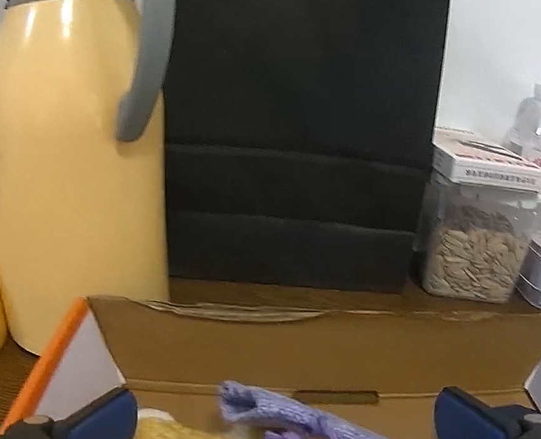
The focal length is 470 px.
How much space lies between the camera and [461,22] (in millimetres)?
470

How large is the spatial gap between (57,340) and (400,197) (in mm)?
315

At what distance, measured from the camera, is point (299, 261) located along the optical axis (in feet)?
1.46

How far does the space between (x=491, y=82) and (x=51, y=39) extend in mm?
461

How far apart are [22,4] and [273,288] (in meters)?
0.33

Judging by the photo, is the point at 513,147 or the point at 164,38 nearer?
the point at 164,38

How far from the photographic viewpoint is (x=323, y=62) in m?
0.39

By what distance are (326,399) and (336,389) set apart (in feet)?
0.03

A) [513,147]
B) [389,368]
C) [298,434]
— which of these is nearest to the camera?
[298,434]

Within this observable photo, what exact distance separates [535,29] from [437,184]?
25.9 cm

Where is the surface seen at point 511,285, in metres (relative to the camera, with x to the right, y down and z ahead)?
(0.247, 0.062, 0.433)

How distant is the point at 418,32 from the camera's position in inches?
14.49

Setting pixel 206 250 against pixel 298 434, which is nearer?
pixel 298 434

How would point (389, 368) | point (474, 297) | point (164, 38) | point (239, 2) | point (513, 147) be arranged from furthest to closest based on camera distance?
point (513, 147) → point (474, 297) → point (239, 2) → point (389, 368) → point (164, 38)

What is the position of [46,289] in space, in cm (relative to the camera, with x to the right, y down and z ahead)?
(-15.6, 4.4, 29.6)

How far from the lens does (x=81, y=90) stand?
263mm

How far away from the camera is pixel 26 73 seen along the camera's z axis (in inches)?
10.01

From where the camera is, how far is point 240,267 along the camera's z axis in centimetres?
45.1

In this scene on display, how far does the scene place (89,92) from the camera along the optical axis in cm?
26.5

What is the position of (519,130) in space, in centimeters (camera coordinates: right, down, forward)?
(29.4, -11.4, 49.8)

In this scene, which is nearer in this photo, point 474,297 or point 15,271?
point 15,271

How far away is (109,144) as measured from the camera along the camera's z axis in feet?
0.91

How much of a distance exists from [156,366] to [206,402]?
0.04 metres
